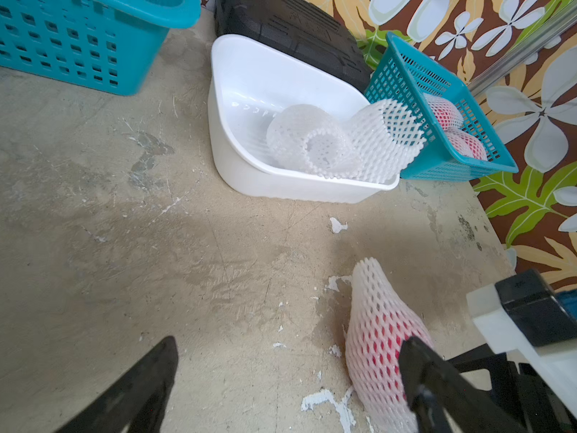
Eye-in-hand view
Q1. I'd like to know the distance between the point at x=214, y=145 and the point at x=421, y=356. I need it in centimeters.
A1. 21.6 centimeters

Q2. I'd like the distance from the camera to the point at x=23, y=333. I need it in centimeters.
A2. 14.3 centimeters

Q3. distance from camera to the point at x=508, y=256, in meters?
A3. 0.636 meters

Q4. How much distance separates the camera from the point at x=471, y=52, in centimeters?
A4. 58.9 centimeters

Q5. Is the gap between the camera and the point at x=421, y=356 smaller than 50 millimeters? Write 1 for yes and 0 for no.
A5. 0

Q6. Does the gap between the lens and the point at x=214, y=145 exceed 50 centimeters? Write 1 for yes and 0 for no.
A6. 0

